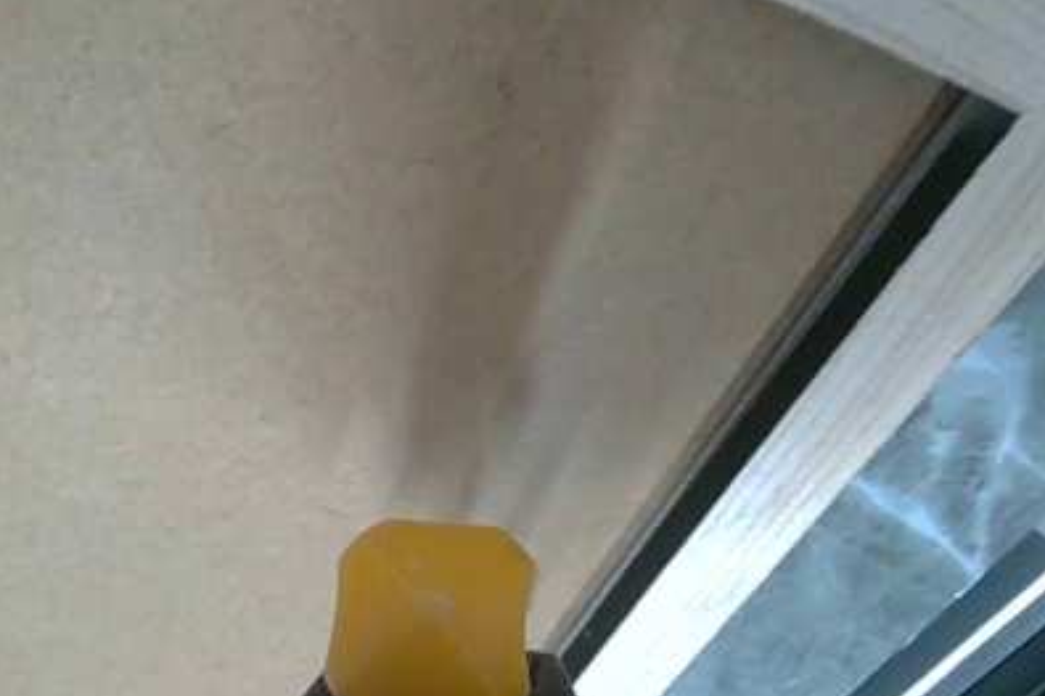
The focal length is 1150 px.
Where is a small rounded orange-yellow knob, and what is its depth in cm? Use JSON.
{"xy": [432, 578], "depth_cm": 11.8}
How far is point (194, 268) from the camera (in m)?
0.137
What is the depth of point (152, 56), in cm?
11.8
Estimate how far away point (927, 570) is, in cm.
20.0
